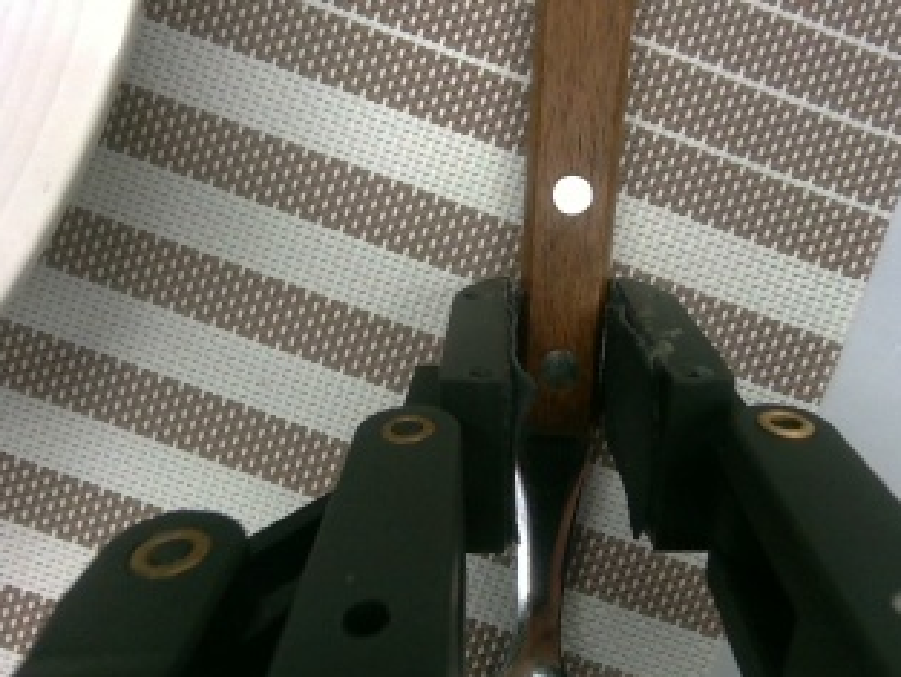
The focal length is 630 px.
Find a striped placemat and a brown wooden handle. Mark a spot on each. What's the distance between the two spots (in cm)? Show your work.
Striped placemat: pixel (300, 194), depth ~ 10.8 cm
Brown wooden handle: pixel (580, 61), depth ~ 8.9 cm
Offset in the image plane ~ 4.9 cm
Depth offset = 10.8 - 8.9 = 1.9 cm
Straight-line distance = sqrt(offset in the image plane**2 + depth offset**2) = sqrt(4.9**2 + 1.9**2) = 5.3 cm
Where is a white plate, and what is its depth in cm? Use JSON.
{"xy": [12, 64], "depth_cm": 7.5}
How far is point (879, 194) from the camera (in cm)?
10.9
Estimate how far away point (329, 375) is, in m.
0.110
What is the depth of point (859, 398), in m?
0.111
